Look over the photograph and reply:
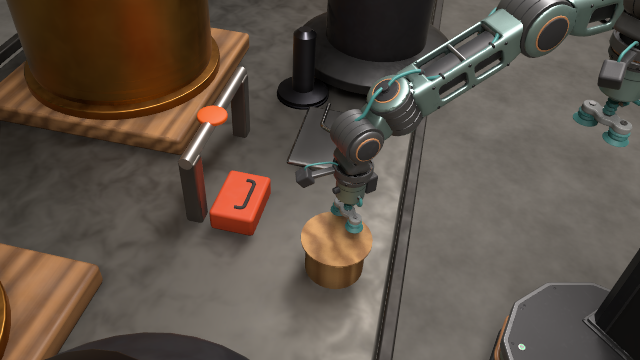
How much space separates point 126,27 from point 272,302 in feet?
2.082

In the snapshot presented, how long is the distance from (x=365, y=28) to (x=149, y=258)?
76.7cm

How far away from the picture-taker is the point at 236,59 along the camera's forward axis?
152.3 centimetres

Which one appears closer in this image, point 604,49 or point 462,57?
point 462,57

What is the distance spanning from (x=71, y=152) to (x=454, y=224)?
1.524 meters

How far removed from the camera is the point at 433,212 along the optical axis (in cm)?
233.3

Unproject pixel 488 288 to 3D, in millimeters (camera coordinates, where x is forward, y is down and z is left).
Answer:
(2066, 397, -616)

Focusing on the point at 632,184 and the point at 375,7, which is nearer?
the point at 375,7

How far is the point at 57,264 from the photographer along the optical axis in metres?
0.980

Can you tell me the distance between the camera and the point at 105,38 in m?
1.160

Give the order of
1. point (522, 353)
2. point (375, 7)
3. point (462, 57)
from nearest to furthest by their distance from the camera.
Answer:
point (462, 57)
point (375, 7)
point (522, 353)

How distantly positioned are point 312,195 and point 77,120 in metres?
0.560

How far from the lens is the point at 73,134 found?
1.302 metres

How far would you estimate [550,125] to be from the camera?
2814 millimetres

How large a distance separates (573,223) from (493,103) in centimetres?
84.3

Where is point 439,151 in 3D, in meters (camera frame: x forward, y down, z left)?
(2.621, -0.132, -0.555)

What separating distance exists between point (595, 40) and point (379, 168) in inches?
111.06

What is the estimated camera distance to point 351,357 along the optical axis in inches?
36.84

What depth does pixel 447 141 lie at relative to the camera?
2678 millimetres

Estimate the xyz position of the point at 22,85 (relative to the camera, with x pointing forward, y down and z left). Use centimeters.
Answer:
(135.6, -22.7, 71.4)

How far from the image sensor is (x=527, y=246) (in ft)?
7.297

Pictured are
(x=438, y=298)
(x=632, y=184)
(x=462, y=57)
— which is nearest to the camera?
(x=462, y=57)

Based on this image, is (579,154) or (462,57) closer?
(462,57)
